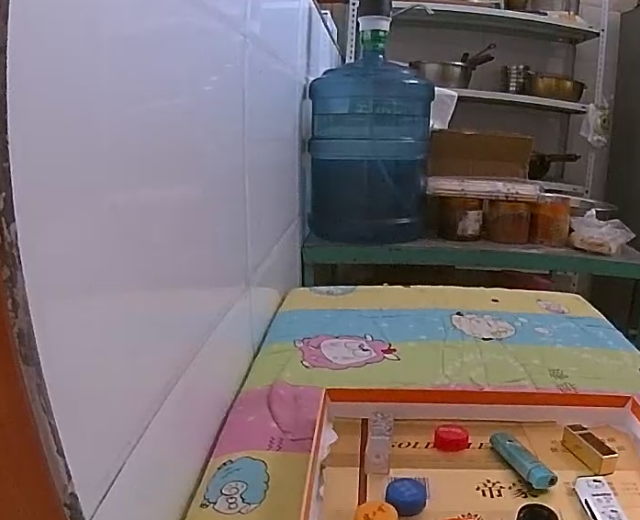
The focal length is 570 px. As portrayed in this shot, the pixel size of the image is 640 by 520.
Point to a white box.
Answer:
(611, 512)

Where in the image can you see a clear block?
(376, 442)

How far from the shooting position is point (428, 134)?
121.8 cm

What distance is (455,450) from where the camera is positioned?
17.64 inches

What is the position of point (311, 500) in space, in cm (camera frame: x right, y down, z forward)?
(-0.8, 16.6, 36.9)

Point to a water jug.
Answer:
(366,151)

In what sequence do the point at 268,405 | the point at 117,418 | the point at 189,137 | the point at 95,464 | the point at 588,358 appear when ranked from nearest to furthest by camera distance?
the point at 95,464 → the point at 117,418 → the point at 189,137 → the point at 268,405 → the point at 588,358

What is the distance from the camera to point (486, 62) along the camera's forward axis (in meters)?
2.229

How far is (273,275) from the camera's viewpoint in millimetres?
867

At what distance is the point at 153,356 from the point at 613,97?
2332mm

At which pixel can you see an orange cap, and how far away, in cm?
(376, 519), 34.9 cm

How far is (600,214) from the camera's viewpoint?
1297 mm

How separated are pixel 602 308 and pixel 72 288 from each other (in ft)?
8.348

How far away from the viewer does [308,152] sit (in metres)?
1.241

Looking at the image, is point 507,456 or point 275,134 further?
point 275,134

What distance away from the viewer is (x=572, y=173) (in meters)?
2.188

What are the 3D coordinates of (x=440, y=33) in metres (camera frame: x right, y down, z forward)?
(0.481, -1.043, 2.360)

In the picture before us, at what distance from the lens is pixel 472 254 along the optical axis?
1181 millimetres

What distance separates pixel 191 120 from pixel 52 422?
0.291m

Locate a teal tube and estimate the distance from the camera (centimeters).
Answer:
(521,462), 40.0 centimeters

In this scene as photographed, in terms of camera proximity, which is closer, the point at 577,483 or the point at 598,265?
the point at 577,483

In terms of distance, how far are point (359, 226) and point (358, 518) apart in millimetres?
910

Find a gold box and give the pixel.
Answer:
[590,446]
